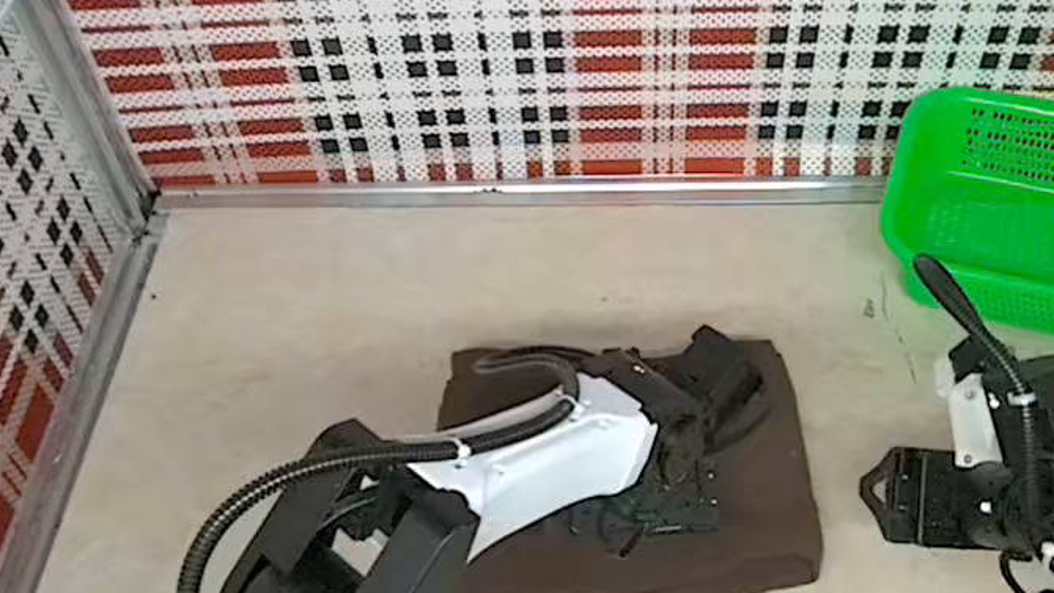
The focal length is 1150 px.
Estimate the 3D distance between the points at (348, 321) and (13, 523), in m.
0.349
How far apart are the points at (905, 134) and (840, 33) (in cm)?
12.1
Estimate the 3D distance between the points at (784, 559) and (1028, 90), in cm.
60.1
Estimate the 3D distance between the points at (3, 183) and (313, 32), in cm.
31.7
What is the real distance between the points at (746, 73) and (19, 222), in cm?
72.4
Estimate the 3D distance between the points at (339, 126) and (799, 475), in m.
0.627
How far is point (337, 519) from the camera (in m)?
0.572
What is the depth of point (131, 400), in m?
1.093
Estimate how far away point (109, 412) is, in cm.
107.9
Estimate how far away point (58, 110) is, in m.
1.142
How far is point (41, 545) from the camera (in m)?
0.998
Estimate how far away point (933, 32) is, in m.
1.159
